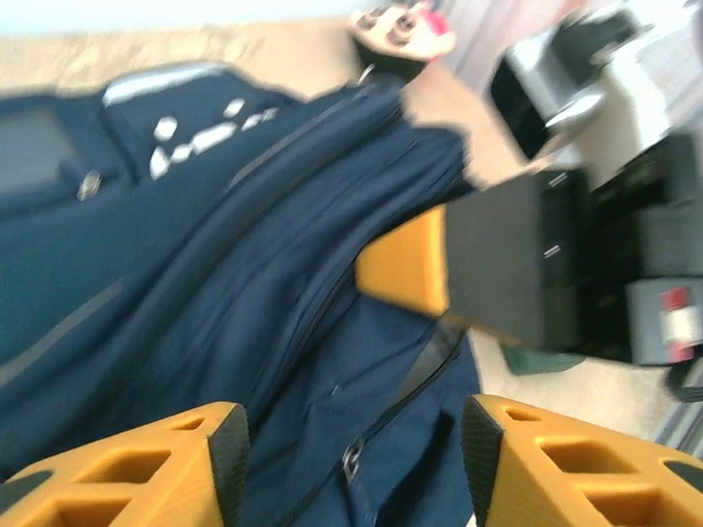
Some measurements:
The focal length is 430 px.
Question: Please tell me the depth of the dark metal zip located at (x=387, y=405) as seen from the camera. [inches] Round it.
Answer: 6 inches

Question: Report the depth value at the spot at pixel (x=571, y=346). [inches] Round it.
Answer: 5 inches

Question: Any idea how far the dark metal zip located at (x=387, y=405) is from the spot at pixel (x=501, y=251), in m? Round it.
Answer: 0.07 metres

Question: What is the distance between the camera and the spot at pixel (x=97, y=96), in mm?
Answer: 354 millimetres

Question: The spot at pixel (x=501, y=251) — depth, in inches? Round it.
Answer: 6 inches

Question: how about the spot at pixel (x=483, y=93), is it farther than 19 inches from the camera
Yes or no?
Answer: Yes

